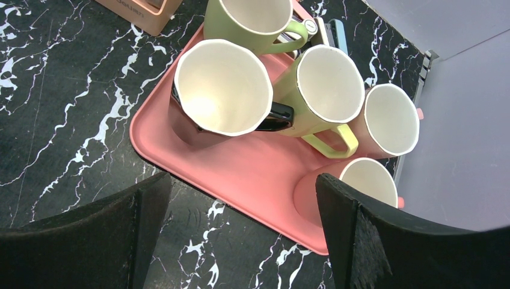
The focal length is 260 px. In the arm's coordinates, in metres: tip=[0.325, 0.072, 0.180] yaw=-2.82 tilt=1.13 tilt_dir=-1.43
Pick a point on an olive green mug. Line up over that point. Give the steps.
Olive green mug: at (259, 23)
Where the gripper would land: (194, 192)
Error right in the image ≈ 0.059 m
Error up in the image ≈ 0.196 m
Image right, in the arm's axes = (cos(yaw), sin(yaw)) = (cos(-2.82), sin(-2.82)) = (-0.949, -0.316)
Image up, in the arm's axes = (-sin(yaw), cos(yaw)) = (0.316, -0.949)
Move = error right × image right + error up × image up = 0.059 × (-0.949, -0.316) + 0.196 × (0.316, -0.949) = (0.006, -0.205) m
New position = tip + move = (0.325, 0.072) + (0.006, -0.205) = (0.331, -0.133) m
Length of the move = √(0.006² + (-0.205)²) = 0.205 m
Lined up before moving (within 0.02 m)? 0.205 ≥ 0.02, so no
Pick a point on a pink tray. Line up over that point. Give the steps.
Pink tray: at (248, 170)
Where the gripper would land: (194, 192)
Error right in the image ≈ 0.065 m
Error up in the image ≈ 0.029 m
Image right, in the arm's axes = (cos(yaw), sin(yaw)) = (cos(-2.82), sin(-2.82)) = (-0.949, -0.316)
Image up, in the arm's axes = (-sin(yaw), cos(yaw)) = (0.316, -0.949)
Move = error right × image right + error up × image up = 0.065 × (-0.949, -0.316) + 0.029 × (0.316, -0.949) = (-0.053, -0.048) m
New position = tip + move = (0.325, 0.072) + (-0.053, -0.048) = (0.272, 0.024) m
Length of the move = √((-0.053)² + (-0.048)²) = 0.072 m
Lined up before moving (within 0.02 m)? 0.072 ≥ 0.02, so no
